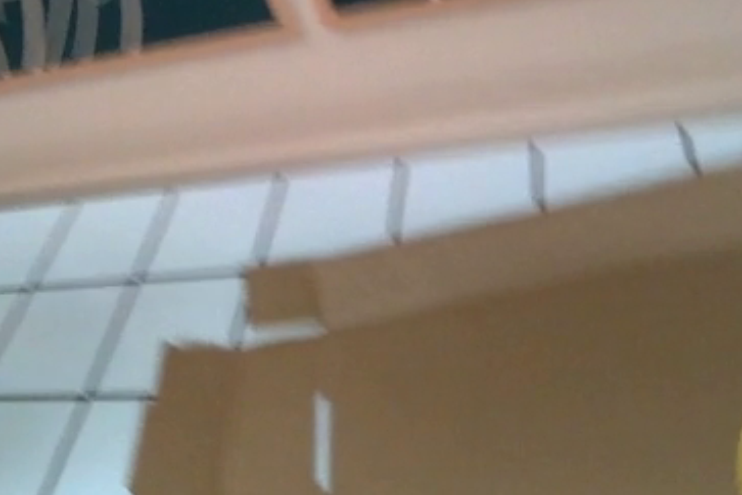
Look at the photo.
Question: Does the end effector need a leftward or rightward shift to align with the plain brown cardboard paper box at column 530, row 457?
A. right
B. left
Answer: A

Question: Along the approach direction, how far is the plain brown cardboard paper box at column 530, row 457 past the fingertips?
A. 23.2 cm
B. 70.1 cm
C. 40.3 cm
Answer: A

